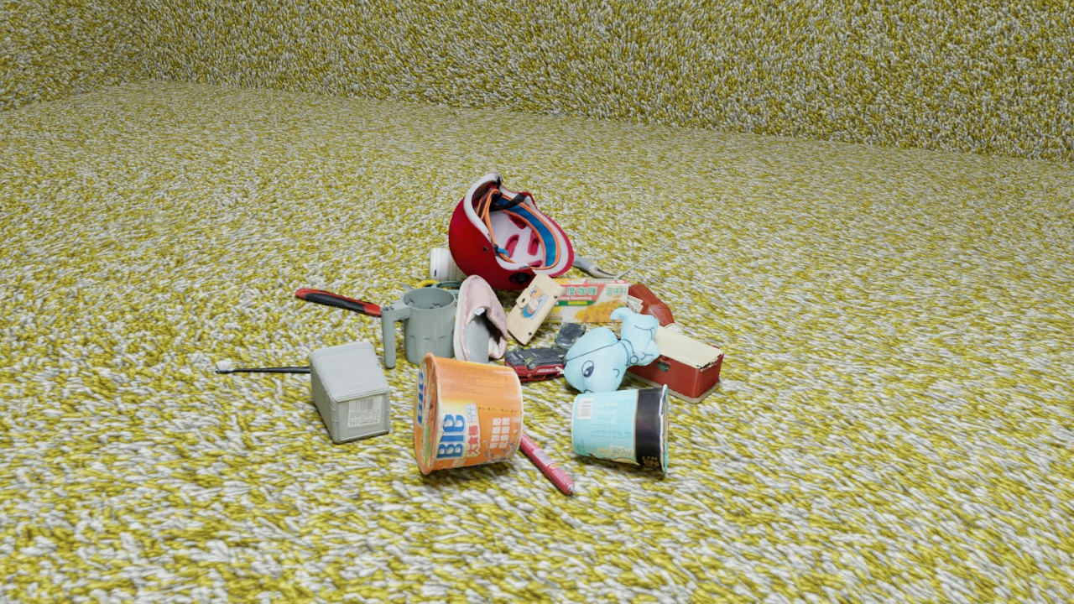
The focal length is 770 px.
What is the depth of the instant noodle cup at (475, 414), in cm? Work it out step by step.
Endpoints: (429, 353), (429, 473)
True span ≈ 15.2 cm
Span in the image = 473 - 353 = 120 px
Distance from the camera = focal length · true span / span in the image = 770 · 15.2 / 120 = 97.5 cm
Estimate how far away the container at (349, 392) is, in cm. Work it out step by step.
Endpoints: (341, 344), (360, 438)
True span ≈ 13.1 cm
Span in the image = √((360 - 341)² + (438 - 344)²) = 96 px
Distance from the camera = focal length · true span / span in the image = 770 · 13.1 / 96 = 105.1 cm
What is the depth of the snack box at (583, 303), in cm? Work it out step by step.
Endpoints: (546, 319), (630, 284)
True span ≈ 16.2 cm
Span in the image = √((630 - 546)² + (319 - 284)²) = 91 px
Distance from the camera = focal length · true span / span in the image = 770 · 16.2 / 91 = 137.1 cm
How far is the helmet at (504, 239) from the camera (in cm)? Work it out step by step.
Endpoints: (477, 180), (561, 275)
True span ≈ 23.3 cm
Span in the image = √((561 - 477)² + (275 - 180)²) = 127 px
Distance from the camera = focal length · true span / span in the image = 770 · 23.3 / 127 = 141.3 cm
